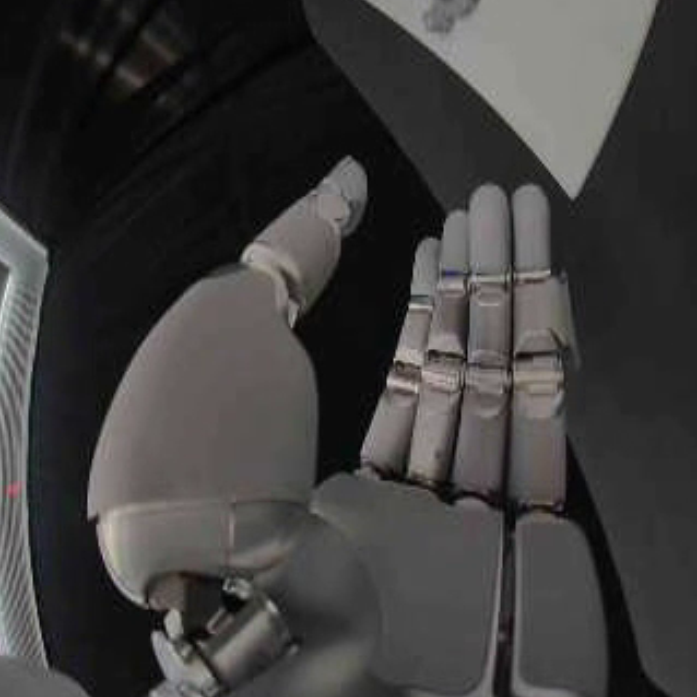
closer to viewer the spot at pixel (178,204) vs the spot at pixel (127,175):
spot at pixel (178,204)
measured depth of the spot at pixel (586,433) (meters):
0.27
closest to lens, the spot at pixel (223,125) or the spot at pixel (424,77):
spot at pixel (424,77)
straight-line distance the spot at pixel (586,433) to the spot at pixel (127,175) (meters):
2.43
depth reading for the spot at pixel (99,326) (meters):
1.16
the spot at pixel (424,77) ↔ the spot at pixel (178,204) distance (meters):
1.52
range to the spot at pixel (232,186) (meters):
1.35
